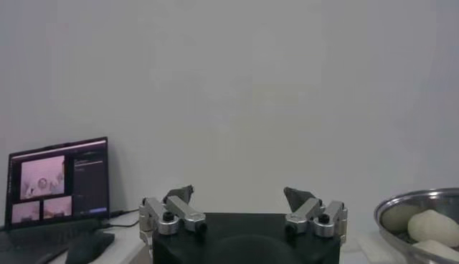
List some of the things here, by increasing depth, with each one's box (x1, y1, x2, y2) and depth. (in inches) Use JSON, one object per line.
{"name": "black computer mouse", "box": [66, 231, 115, 264], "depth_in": 18.3}
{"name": "metal bowl", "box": [374, 188, 459, 264], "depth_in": 18.5}
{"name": "black laptop", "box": [0, 138, 109, 264], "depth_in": 28.3}

